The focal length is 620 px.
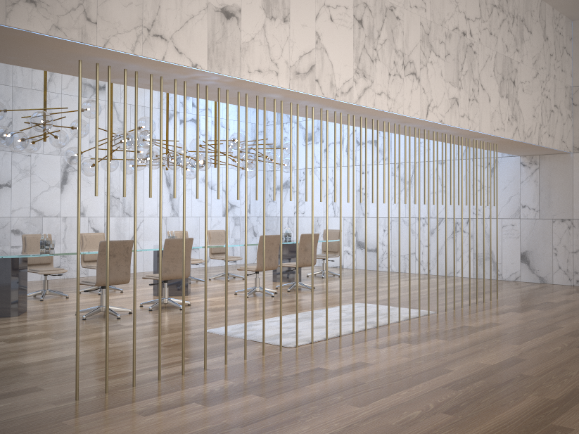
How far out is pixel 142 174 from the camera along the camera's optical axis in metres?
14.1

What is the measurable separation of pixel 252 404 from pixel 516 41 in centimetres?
771

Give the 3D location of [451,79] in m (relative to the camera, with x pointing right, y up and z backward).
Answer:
(2.12, 1.81, -8.14)

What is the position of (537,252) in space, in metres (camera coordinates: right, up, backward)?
(4.83, -0.68, -12.19)

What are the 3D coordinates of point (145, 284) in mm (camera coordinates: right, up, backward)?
(-2704, -1264, -11728)

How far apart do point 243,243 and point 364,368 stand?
545 centimetres

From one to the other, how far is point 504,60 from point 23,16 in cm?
748

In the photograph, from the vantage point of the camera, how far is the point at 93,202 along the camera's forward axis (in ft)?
43.1

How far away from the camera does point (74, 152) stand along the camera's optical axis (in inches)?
371

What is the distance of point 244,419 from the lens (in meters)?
4.10

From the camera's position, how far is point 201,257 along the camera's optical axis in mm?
15372

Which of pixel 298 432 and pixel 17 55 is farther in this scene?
pixel 17 55

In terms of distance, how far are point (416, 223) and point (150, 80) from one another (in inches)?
391

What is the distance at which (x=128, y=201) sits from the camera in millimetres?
13793

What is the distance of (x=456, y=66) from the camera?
825 cm

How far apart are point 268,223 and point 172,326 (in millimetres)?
9728

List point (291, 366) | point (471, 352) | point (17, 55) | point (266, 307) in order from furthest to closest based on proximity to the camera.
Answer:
point (266, 307) → point (471, 352) → point (291, 366) → point (17, 55)

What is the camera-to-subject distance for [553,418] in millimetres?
4135

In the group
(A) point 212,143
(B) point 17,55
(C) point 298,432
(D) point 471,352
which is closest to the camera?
(C) point 298,432

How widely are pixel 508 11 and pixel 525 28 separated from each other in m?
0.71

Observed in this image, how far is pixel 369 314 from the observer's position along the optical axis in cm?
824

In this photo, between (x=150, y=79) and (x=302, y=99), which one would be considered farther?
(x=302, y=99)

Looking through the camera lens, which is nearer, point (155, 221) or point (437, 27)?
point (437, 27)
